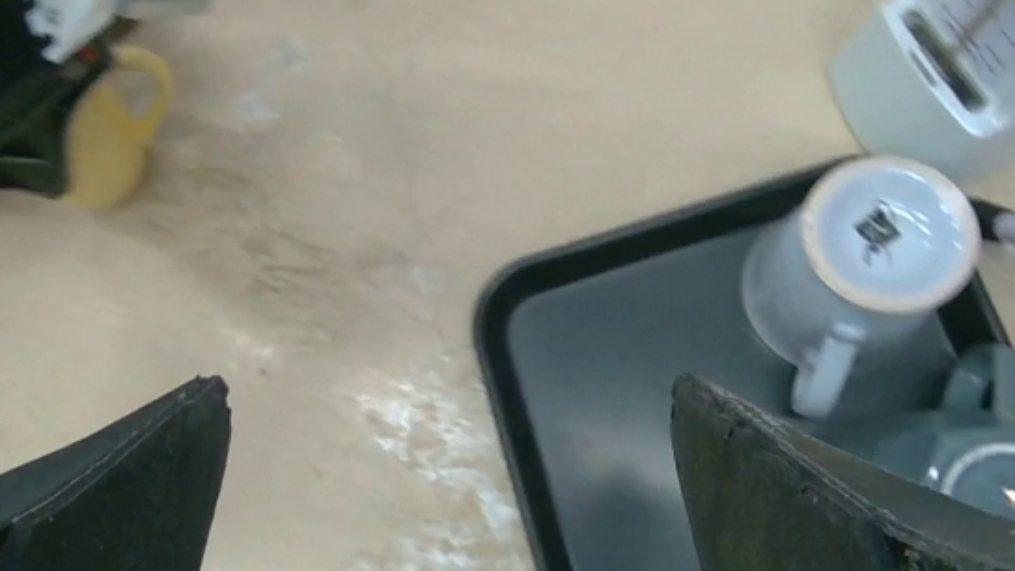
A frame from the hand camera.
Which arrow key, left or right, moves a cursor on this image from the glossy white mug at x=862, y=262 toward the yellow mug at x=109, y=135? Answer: left
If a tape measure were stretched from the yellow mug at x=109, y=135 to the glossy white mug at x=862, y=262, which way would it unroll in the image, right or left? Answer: right
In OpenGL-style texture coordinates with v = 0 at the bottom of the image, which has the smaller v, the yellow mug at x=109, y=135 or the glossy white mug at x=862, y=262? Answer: the glossy white mug
